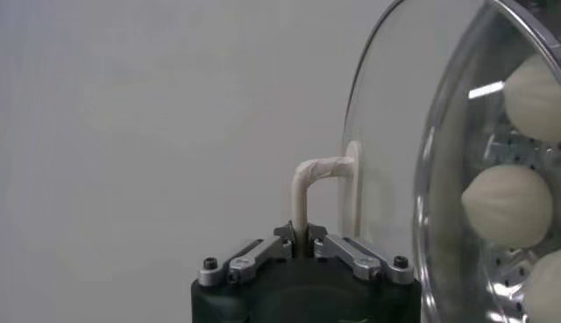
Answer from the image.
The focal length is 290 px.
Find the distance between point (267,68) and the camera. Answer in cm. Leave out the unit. 57.5
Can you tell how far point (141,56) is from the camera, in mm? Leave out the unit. 571
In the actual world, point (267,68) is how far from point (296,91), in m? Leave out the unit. 0.074
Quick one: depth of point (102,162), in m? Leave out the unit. 0.552
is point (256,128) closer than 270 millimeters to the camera No.
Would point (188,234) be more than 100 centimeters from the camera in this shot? No.
